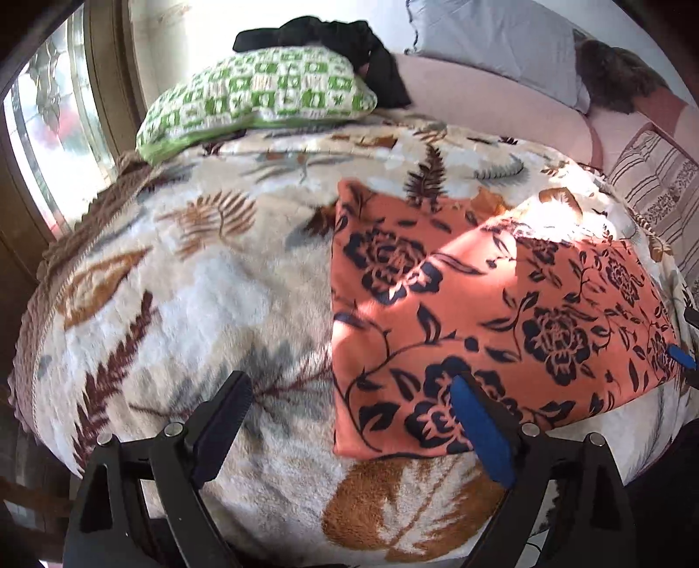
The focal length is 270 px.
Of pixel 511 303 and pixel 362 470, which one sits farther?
pixel 511 303

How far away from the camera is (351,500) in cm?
13.1

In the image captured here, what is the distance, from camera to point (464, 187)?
34.8 cm

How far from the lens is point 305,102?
0.392 meters

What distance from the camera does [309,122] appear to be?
1.465 ft

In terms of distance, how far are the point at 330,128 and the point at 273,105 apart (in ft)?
0.444

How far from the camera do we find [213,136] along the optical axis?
0.419 m

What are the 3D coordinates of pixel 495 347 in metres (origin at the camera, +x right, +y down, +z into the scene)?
(0.103, 0.033, 0.165)

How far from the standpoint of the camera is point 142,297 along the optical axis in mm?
206

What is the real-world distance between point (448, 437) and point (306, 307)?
137mm

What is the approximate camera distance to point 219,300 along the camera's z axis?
7.76 inches

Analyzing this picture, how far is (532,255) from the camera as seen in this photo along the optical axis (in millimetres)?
220

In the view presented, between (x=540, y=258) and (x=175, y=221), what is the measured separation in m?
0.431

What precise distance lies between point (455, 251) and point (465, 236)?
0.028m

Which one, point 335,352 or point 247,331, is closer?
point 335,352

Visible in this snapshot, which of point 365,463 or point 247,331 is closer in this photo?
point 365,463

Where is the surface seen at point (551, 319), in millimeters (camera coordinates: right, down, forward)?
(167, 15, 175)
